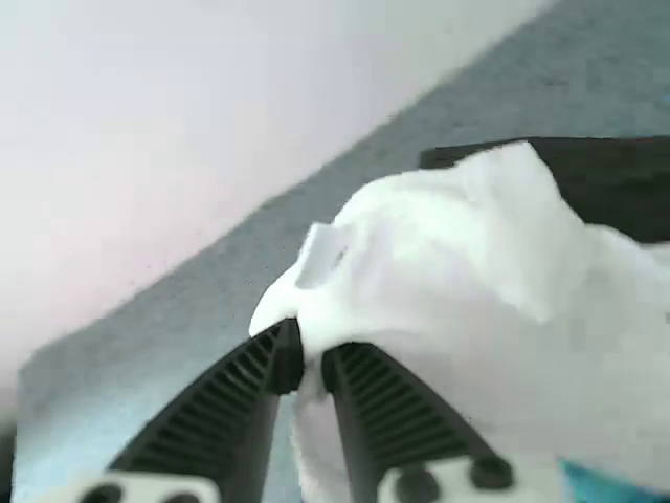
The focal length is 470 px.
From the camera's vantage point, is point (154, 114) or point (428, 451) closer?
point (428, 451)

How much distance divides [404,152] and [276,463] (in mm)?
275

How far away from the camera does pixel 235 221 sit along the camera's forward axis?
1.583 ft

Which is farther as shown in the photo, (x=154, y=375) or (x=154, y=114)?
(x=154, y=375)

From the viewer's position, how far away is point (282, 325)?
0.126 m

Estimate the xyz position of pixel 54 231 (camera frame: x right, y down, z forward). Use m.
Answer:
(-0.253, -0.020, 0.432)

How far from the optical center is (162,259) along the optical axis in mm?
492

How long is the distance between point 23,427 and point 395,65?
1.756ft

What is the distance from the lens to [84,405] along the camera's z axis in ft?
1.580

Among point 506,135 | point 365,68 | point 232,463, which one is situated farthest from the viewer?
point 365,68

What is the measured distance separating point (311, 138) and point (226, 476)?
0.386m

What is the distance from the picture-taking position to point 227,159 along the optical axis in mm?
430

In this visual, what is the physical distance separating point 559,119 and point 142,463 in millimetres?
370

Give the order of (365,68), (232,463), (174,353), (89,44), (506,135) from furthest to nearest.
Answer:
1. (174,353)
2. (365,68)
3. (506,135)
4. (89,44)
5. (232,463)

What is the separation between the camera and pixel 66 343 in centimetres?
53.7

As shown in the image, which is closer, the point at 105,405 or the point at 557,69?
the point at 557,69

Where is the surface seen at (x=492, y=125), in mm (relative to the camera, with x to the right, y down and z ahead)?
(129, -103, 384)

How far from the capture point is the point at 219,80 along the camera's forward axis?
37.4 centimetres

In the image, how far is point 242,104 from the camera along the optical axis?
396 millimetres

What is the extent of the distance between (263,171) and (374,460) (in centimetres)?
39.1

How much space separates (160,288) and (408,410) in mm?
450

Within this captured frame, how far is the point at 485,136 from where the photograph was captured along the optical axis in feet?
1.257

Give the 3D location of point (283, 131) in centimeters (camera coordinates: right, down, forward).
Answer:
(-4.5, -10.9, 42.7)
